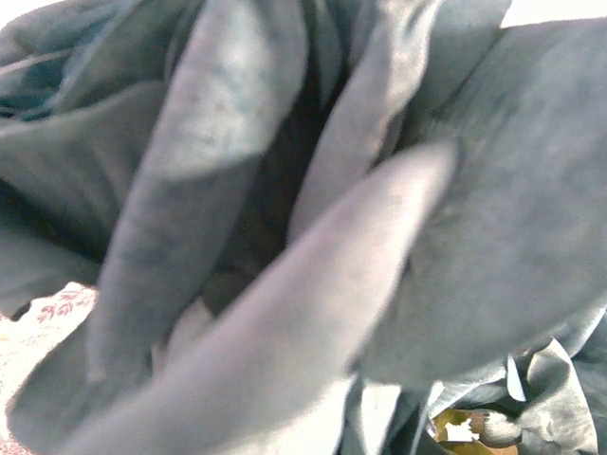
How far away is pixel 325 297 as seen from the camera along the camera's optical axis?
0.198 feet

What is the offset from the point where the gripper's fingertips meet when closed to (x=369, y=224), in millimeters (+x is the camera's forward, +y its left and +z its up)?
(-33, -6, 35)

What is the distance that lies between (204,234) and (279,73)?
30mm

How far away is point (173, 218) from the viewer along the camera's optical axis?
2.70 inches

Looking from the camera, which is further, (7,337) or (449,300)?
(7,337)

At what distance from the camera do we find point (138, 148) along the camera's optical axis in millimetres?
73

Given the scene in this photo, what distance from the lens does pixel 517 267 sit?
0.058 m

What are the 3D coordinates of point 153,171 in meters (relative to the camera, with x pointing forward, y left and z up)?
(0.066, 0.024, 0.009)

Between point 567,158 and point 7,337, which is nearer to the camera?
point 567,158

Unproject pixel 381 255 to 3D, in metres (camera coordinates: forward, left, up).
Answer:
(0.062, -0.012, -0.004)

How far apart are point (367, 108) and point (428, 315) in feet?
0.109

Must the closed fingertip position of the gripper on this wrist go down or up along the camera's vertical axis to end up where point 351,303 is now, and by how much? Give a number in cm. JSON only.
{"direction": "up", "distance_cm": 2.3}

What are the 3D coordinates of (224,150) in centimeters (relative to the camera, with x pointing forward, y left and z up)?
(6.8, 1.3, 1.3)

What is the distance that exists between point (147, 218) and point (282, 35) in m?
0.037

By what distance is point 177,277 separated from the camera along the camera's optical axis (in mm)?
71

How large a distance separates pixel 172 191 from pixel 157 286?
0.054 ft

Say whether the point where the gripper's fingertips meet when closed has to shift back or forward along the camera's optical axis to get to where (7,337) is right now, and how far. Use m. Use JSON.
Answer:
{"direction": "forward", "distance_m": 0.387}

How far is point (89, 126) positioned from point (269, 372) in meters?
0.052

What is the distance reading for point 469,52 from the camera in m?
0.064

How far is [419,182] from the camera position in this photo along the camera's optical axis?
6.3 centimetres

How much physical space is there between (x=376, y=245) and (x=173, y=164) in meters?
0.035

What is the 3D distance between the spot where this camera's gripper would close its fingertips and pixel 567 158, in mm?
67

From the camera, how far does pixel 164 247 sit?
0.228 feet

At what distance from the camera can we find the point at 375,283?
62mm

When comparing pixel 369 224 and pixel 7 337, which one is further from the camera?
pixel 7 337
